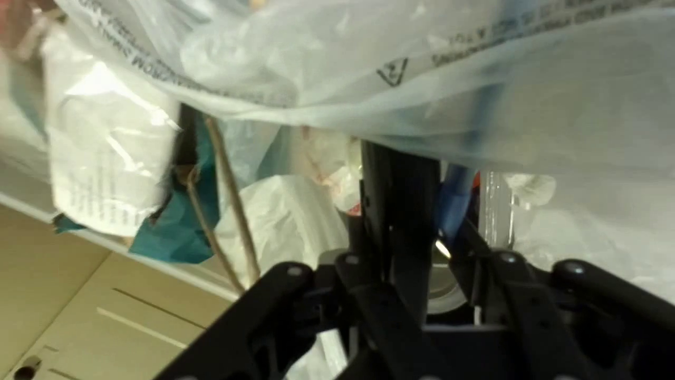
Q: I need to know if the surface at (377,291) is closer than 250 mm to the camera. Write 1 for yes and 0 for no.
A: 1
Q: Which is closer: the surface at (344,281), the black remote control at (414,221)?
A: the surface at (344,281)
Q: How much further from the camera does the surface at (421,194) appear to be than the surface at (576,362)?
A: ~67 mm
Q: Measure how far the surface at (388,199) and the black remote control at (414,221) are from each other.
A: ~13 mm
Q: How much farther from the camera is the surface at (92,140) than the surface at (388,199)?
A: ~85 mm
